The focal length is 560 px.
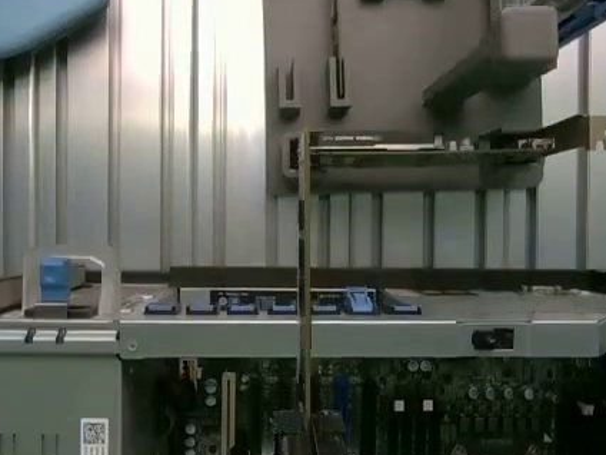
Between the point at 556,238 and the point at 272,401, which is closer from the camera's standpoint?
the point at 272,401

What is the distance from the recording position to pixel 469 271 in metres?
0.419

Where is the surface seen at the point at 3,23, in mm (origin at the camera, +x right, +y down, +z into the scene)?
(-204, -139, 374)

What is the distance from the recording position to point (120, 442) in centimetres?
25.6

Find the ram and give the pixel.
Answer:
[305,263]

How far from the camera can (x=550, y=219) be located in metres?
0.440

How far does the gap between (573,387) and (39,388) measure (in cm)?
36.5

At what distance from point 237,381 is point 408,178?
0.641ft

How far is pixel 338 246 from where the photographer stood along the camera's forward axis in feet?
1.401

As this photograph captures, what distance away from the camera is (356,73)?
0.422m

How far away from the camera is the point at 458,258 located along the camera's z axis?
43.4cm

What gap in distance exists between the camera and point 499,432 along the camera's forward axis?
416 mm

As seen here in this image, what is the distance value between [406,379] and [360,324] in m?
0.173

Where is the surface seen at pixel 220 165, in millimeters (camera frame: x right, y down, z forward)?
(-62, -46, 420)

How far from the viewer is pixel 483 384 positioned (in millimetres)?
415

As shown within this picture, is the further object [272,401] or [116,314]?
[272,401]

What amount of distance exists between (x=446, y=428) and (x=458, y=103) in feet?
0.777

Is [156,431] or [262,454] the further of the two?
[262,454]
